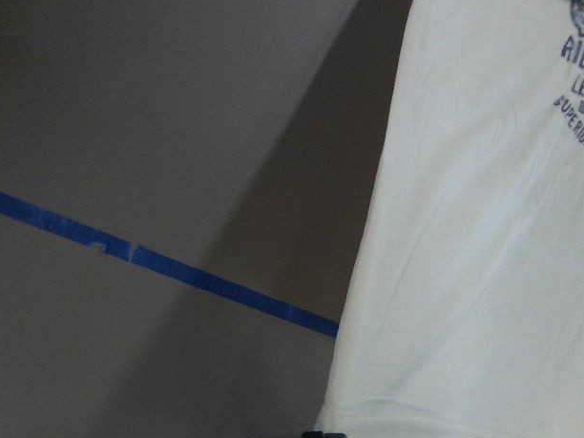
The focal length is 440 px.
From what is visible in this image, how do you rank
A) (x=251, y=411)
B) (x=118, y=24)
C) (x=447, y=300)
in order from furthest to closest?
(x=251, y=411) → (x=447, y=300) → (x=118, y=24)

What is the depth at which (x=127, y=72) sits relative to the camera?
228 mm

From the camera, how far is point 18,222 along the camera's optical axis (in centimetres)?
22.1

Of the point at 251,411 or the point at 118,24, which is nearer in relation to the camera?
the point at 118,24

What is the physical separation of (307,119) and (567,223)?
197 mm

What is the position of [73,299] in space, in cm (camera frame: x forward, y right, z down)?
(23.3, -11.4, 4.2)

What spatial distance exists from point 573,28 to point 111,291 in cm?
33.9

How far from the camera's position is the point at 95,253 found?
9.18 inches

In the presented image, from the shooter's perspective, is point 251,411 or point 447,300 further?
point 251,411

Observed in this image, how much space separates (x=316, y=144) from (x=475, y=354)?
160 millimetres

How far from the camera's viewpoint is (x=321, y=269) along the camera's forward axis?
27.4cm

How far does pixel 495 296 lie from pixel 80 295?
0.798 feet

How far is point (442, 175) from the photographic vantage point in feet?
0.813

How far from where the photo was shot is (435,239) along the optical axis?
0.245 metres

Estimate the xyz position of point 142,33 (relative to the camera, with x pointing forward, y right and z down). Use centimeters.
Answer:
(22.8, -7.6, -9.5)

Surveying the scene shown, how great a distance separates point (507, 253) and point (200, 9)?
0.231 m

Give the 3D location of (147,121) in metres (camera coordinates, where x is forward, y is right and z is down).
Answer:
(0.234, -0.076, -0.051)

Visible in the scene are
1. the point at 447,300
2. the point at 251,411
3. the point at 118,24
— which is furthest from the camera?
the point at 251,411

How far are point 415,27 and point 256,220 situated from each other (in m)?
0.141

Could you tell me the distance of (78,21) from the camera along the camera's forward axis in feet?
0.717

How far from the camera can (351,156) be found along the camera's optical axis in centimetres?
27.0

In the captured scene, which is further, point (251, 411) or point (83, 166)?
point (251, 411)

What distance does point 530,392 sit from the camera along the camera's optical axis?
0.967 ft
